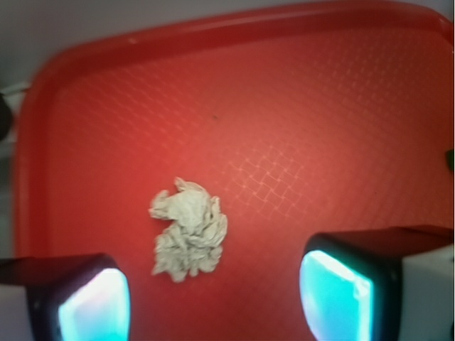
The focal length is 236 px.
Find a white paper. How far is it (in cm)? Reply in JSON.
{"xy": [189, 228], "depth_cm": 13.6}
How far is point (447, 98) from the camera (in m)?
0.163
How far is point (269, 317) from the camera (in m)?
0.146
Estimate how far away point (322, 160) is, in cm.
16.2
